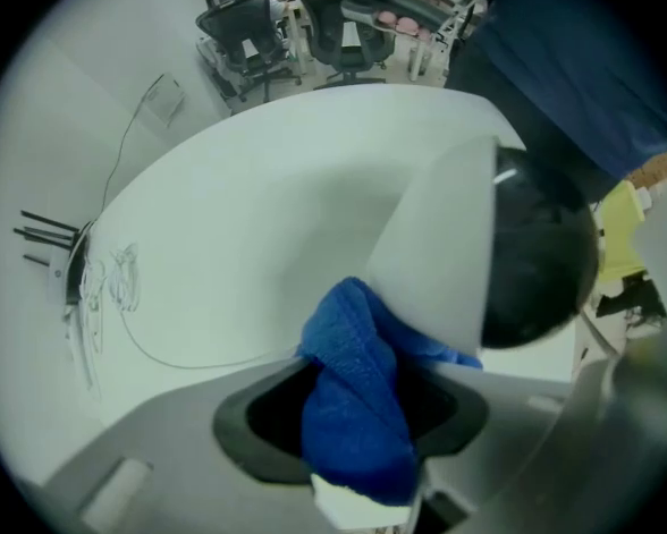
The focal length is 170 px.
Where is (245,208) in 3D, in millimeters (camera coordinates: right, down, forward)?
(-85, -58, 153)

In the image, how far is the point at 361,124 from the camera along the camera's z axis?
156 mm

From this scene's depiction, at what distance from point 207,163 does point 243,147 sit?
0.175ft

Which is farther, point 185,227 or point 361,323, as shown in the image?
point 185,227

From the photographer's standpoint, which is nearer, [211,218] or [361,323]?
[361,323]

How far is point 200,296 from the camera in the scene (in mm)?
143

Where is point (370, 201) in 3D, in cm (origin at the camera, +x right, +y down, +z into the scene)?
(3.2, -5.8, 14.2)

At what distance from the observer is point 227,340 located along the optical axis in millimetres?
134

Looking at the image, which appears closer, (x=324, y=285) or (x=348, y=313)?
(x=348, y=313)

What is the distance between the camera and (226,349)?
13.2cm

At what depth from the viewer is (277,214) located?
0.15m

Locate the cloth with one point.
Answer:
[352, 429]

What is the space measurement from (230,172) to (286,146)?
0.222ft

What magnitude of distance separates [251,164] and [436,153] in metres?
0.20

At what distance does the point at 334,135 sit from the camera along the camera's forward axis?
0.513 ft

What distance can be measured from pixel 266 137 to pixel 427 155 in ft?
0.58

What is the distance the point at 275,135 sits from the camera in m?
0.16

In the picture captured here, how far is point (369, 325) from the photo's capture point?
0.10 m
